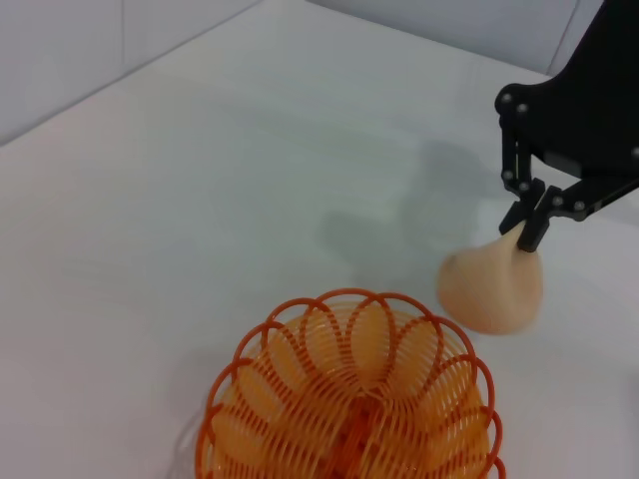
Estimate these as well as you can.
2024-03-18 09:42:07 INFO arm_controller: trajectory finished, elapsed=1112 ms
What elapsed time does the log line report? The log line reports an elapsed time of 1112 ms.
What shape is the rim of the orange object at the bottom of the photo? Its rim is rounded, with a scalloped edge of repeating loops.
How far is the spot at (208, 72) from the basket at (351, 400)? (in cm) Roughly is fine. Say it as you would aloud. forty-three centimetres
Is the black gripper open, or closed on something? Closed on a pale beige object
Tell me the distance from the camera to the basket at (351, 400). (in cm) Roughly is fine. Say it as you would aloud. thirty-three centimetres
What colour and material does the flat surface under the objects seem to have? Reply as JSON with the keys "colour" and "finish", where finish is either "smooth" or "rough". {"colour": "white", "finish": "smooth"}
